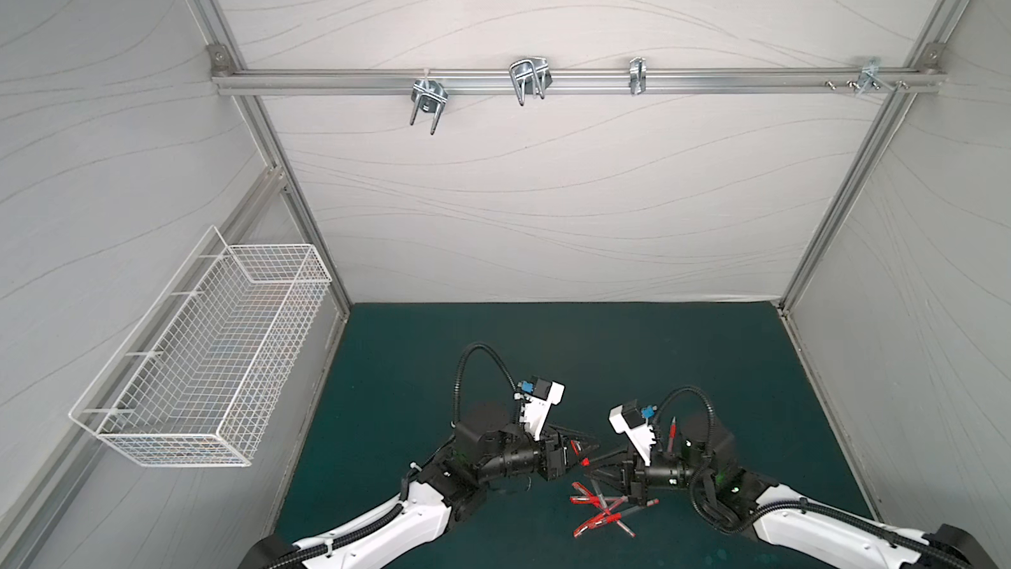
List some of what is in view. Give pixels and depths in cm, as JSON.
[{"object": "white wire basket", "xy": [196, 382], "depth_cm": 69.0}]
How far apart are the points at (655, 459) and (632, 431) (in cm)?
6.1
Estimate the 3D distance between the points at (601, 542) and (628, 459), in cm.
24.9
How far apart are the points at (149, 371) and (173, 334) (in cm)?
6.4
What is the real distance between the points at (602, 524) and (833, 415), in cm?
63.1
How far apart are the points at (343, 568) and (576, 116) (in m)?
0.830
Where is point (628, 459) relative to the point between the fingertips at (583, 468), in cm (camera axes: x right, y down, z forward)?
6.4, -2.7, -4.8
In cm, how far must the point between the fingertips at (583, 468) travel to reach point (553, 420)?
11.3
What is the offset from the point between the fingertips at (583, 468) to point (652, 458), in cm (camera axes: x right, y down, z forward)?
10.0, -2.7, -4.5
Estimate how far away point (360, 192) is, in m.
1.012
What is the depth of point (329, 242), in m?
1.110
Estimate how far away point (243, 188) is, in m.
0.869
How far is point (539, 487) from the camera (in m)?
0.709
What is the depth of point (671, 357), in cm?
115.1
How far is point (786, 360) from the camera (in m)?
1.151
